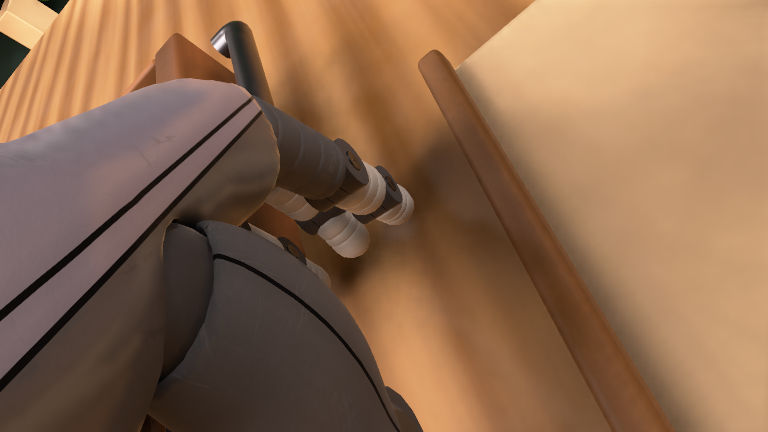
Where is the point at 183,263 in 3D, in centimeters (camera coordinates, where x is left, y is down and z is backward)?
(2.6, 0.6, -7.5)

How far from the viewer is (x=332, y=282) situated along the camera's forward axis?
0.227m

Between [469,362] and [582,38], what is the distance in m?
0.104

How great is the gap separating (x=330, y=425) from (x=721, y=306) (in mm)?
88

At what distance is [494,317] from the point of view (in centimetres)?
17.4

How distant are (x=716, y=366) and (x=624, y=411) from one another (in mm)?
22

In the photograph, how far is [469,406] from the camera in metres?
0.167

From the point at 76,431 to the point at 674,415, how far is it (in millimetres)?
111

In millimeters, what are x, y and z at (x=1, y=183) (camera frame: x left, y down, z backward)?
(39, -3, -59)

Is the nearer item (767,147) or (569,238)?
(767,147)

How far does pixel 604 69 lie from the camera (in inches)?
6.63

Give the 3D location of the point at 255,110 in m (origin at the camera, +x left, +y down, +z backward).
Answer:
(0.026, -0.022, -0.119)

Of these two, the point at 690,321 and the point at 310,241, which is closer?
the point at 690,321

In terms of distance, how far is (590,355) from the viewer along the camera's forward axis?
0.408 feet

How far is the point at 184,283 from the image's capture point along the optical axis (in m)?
0.074

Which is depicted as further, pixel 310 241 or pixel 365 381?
pixel 310 241

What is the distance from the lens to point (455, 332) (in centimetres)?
18.1

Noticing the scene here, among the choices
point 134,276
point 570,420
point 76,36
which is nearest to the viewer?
point 134,276

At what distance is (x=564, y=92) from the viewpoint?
174 millimetres

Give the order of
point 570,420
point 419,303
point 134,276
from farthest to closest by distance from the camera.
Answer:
point 419,303 → point 570,420 → point 134,276

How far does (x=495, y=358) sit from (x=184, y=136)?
113 millimetres

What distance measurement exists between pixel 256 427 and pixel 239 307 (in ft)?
0.056

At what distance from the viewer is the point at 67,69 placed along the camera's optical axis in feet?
2.270
